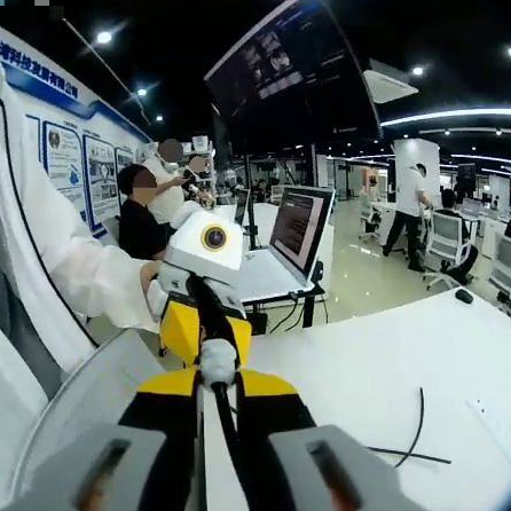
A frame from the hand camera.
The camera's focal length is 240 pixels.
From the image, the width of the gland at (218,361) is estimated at 0.02 m.
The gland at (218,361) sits 0.12 m from the camera.
